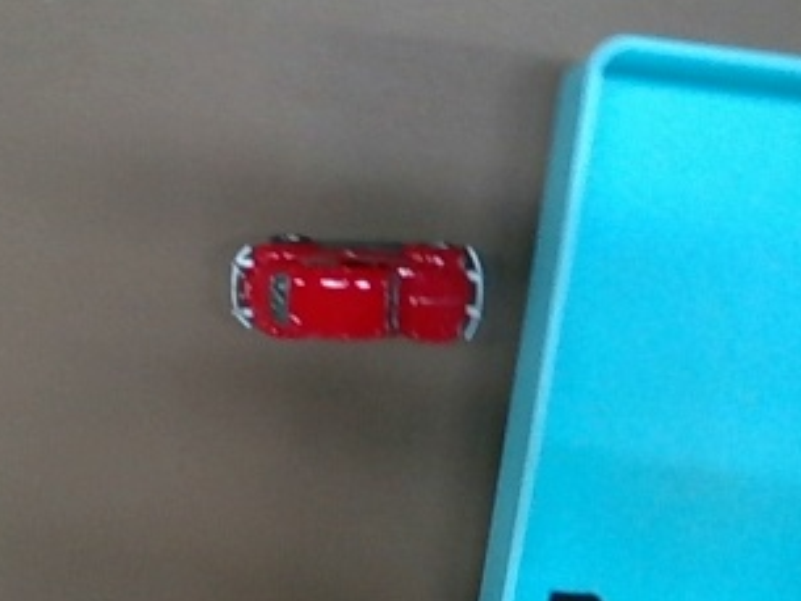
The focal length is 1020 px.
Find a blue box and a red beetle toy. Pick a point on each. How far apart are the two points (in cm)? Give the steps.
Blue box: at (791, 405), depth ≈ 48.8 cm
Red beetle toy: at (350, 287), depth ≈ 45.3 cm
Difference in the image plane ≈ 22.2 cm
Depth difference = 48.8 − 45.3 = 3.5 cm
Total distance = √(difference in the image plane² + depth difference²) = √(22.2² + 3.5²) = 22.5 cm
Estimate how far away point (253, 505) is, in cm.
51.1
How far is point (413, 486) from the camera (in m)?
0.506
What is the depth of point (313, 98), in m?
0.473
